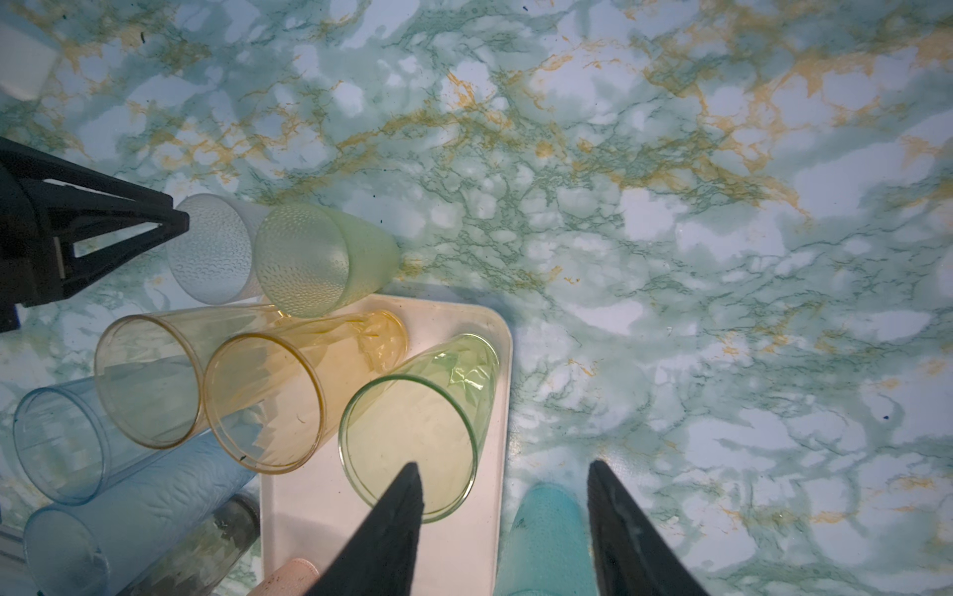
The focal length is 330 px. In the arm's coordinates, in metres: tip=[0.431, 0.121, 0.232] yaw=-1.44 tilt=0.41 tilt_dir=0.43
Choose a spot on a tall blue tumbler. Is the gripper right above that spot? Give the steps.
Tall blue tumbler: at (107, 543)
Going straight down, the gripper lands at: (526, 330)
Gap right in the image ~ -0.304 m
Gap up in the image ~ -0.136 m
Image right, in the arm's axes = (cos(yaw), sin(yaw)) = (cos(-1.44), sin(-1.44)) = (0.130, -0.991)
Image up, in the arm's axes = (-sin(yaw), cos(yaw)) = (0.991, 0.130)
Move = gap right * image right + gap up * image up = -0.304 * (0.130, -0.991) + (-0.136) * (0.991, 0.130) = (-0.174, 0.284) m
New position = tip + move = (0.431, 0.121) + (-0.174, 0.284) = (0.257, 0.405) m
Length of the move = sqrt((-0.174)**2 + 0.284**2) = 0.333 m
Lined up (within 0.02 m)? 0.333 >= 0.02, so no
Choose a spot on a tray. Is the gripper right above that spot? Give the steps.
Tray: at (312, 507)
Going straight down, the gripper lands at: (526, 330)
Gap right in the image ~ -0.236 m
Gap up in the image ~ -0.196 m
Image right, in the arm's axes = (cos(yaw), sin(yaw)) = (cos(-1.44), sin(-1.44)) = (0.130, -0.991)
Image up, in the arm's axes = (-sin(yaw), cos(yaw)) = (0.991, 0.130)
Move = gap right * image right + gap up * image up = -0.236 * (0.130, -0.991) + (-0.196) * (0.991, 0.130) = (-0.225, 0.208) m
New position = tip + move = (0.431, 0.121) + (-0.225, 0.208) = (0.206, 0.329) m
Length of the move = sqrt((-0.225)**2 + 0.208**2) = 0.306 m
Lined up (within 0.02 m)? 0.306 >= 0.02, so no
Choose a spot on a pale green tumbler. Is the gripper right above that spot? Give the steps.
Pale green tumbler: at (325, 257)
Going straight down, the gripper lands at: (526, 330)
Gap right in the image ~ -0.136 m
Gap up in the image ~ 0.061 m
Image right, in the arm's axes = (cos(yaw), sin(yaw)) = (cos(-1.44), sin(-1.44)) = (0.130, -0.991)
Image up, in the arm's axes = (-sin(yaw), cos(yaw)) = (0.991, 0.130)
Move = gap right * image right + gap up * image up = -0.136 * (0.130, -0.991) + 0.061 * (0.991, 0.130) = (0.043, 0.143) m
New position = tip + move = (0.431, 0.121) + (0.043, 0.143) = (0.474, 0.264) m
Length of the move = sqrt(0.043**2 + 0.143**2) = 0.149 m
Lined up (within 0.02 m)? 0.149 >= 0.02, so no
